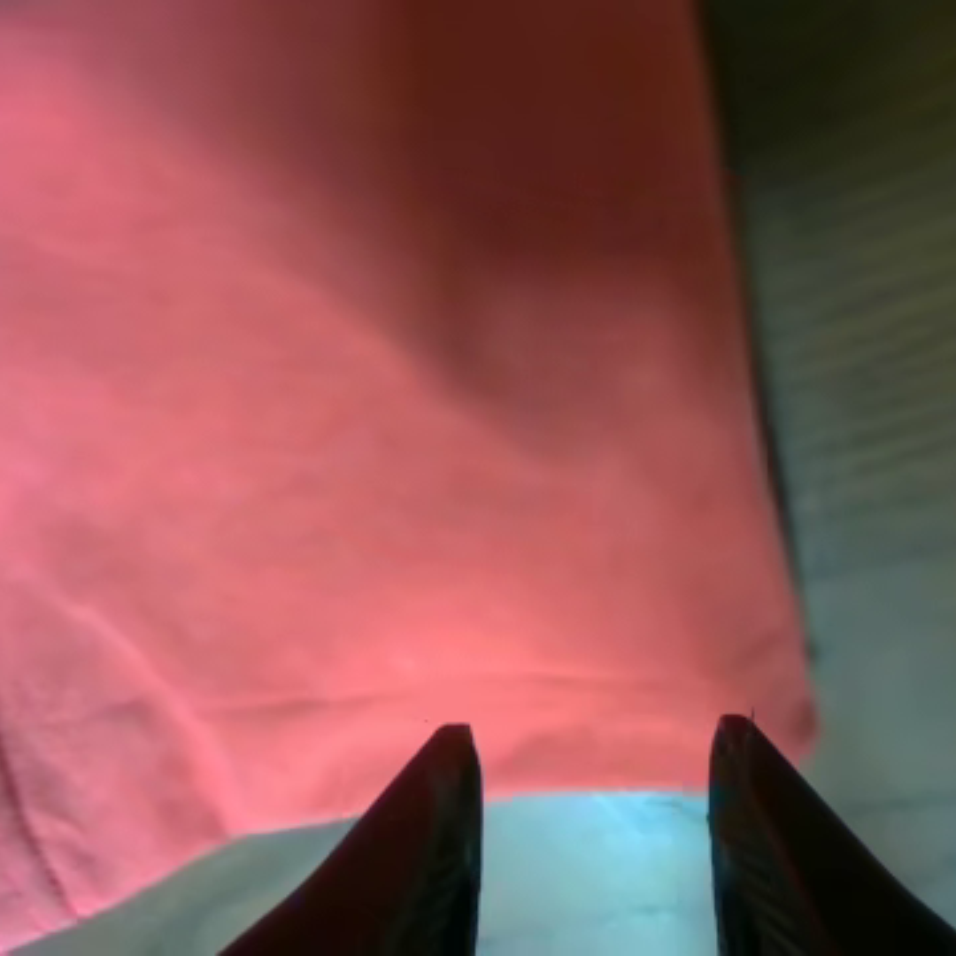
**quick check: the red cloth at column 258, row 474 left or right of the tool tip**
left

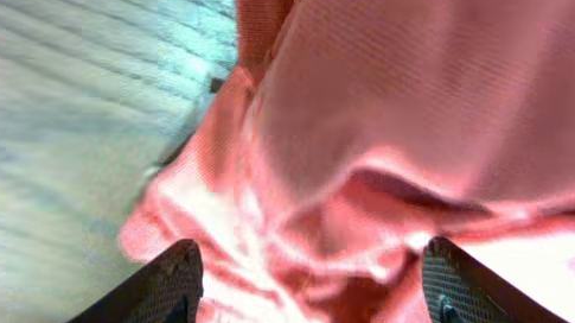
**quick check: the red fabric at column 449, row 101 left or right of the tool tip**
right

